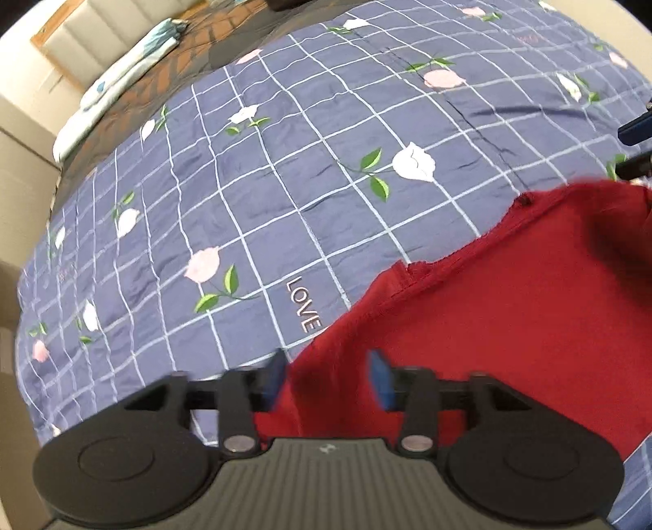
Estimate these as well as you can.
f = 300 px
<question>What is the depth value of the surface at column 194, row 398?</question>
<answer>8.5 cm.</answer>
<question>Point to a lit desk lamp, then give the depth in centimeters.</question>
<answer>Not in frame.</answer>
